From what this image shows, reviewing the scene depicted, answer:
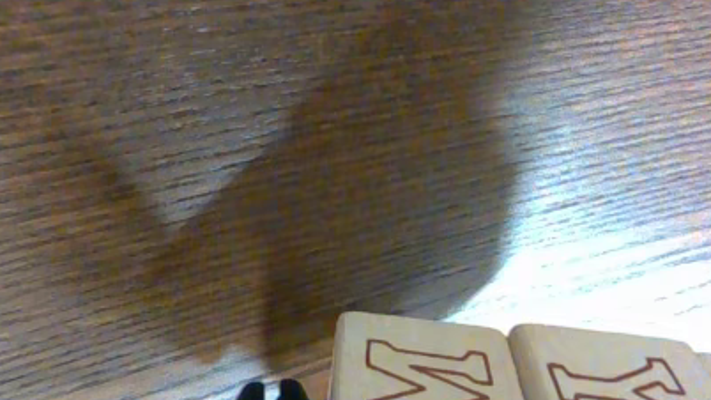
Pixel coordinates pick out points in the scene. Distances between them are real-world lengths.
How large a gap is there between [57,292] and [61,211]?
0.013 meters

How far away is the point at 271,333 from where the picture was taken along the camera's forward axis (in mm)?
100

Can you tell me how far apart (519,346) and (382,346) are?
0.024m

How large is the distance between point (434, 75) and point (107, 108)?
0.049 metres

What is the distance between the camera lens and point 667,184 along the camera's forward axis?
5.54 inches

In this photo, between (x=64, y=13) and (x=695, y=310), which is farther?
(x=695, y=310)

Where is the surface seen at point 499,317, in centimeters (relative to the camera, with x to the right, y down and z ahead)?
(3.2, 2.6, 13.3)

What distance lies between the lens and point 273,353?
0.102 m

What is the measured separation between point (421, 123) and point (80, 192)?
0.053m

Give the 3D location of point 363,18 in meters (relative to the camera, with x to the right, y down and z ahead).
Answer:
(0.001, -0.025, 0.081)

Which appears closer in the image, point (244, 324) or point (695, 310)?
point (244, 324)

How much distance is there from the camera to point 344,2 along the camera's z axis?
0.078m

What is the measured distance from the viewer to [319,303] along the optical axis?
102 millimetres

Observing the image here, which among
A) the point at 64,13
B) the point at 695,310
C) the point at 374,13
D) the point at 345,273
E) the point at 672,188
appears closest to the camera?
the point at 64,13

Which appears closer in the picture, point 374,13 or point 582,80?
point 374,13

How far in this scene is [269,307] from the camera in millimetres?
96

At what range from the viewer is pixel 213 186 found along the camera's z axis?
0.264ft

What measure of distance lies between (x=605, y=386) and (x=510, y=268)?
0.113 ft

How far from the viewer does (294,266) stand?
95mm

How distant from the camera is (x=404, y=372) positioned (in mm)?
92

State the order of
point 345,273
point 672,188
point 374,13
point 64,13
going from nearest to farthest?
point 64,13 → point 374,13 → point 345,273 → point 672,188

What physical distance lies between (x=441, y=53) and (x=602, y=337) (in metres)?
0.057

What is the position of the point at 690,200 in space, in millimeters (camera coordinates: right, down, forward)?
(80, 0, 149)
